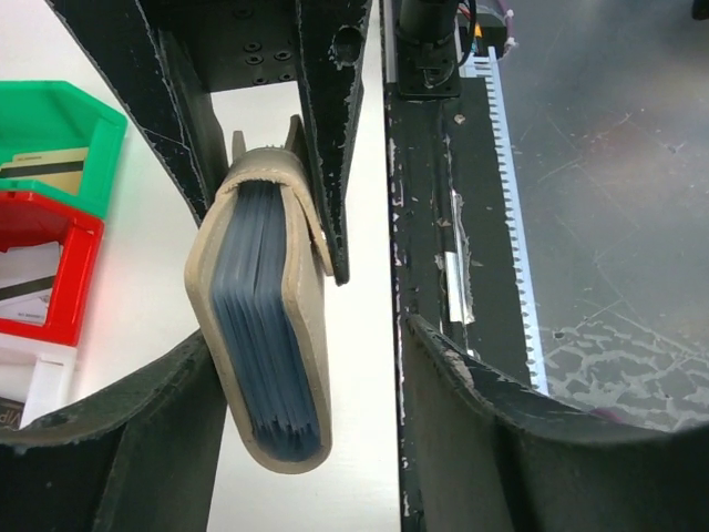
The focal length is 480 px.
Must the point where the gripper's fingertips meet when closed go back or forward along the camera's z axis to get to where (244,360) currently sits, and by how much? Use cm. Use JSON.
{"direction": "back", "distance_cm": 3.0}

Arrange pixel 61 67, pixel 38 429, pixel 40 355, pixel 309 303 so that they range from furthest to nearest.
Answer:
1. pixel 61 67
2. pixel 40 355
3. pixel 309 303
4. pixel 38 429

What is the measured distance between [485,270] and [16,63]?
57.9 cm

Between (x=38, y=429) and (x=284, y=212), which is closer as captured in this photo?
(x=38, y=429)

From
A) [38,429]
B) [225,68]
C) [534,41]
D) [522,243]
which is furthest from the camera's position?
[534,41]

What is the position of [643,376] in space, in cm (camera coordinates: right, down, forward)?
(25.0, 9.6, 43.1)

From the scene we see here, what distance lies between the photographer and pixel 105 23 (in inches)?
4.09

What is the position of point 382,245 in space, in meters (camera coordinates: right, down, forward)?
(0.026, -0.020, 0.468)

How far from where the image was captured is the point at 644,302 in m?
0.46

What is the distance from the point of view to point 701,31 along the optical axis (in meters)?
0.60

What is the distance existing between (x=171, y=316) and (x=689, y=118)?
58.8cm

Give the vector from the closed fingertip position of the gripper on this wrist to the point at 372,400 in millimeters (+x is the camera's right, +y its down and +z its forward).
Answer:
(27, 96, 262)

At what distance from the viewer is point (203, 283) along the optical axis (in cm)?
10.8

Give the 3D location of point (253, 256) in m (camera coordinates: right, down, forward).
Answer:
(-0.025, -0.002, 0.117)

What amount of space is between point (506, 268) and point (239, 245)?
1.259 feet

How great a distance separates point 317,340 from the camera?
0.393ft

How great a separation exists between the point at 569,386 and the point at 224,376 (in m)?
0.38

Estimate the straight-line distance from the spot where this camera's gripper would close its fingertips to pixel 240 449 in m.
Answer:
0.29

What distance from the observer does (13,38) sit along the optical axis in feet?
1.80

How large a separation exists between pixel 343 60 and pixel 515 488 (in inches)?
4.00

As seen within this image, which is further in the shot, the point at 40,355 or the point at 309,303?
the point at 40,355

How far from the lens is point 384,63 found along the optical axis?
557 millimetres

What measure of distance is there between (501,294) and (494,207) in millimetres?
92

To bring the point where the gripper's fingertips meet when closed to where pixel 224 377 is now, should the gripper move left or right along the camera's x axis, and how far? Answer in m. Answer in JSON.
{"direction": "left", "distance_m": 0.021}

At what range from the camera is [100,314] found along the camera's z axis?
0.42 metres

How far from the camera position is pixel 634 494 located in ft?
0.15

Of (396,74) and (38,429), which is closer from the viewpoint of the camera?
(38,429)
